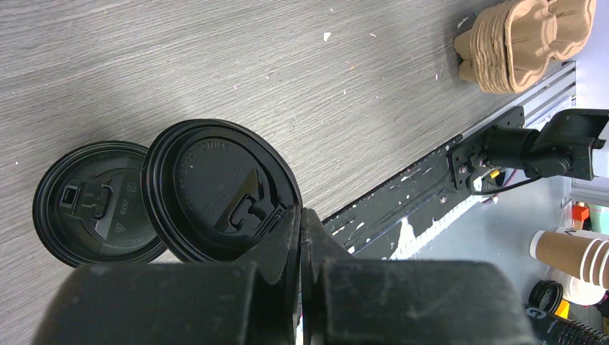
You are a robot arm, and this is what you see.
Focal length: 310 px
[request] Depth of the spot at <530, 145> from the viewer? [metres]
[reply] 0.441 metres
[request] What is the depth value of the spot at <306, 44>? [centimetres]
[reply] 31.9 centimetres
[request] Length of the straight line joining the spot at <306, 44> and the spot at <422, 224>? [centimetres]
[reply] 30.5 centimetres
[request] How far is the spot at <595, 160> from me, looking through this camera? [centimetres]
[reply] 36.6 centimetres
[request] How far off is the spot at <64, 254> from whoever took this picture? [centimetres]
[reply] 20.3 centimetres
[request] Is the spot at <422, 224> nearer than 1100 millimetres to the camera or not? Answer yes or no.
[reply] yes
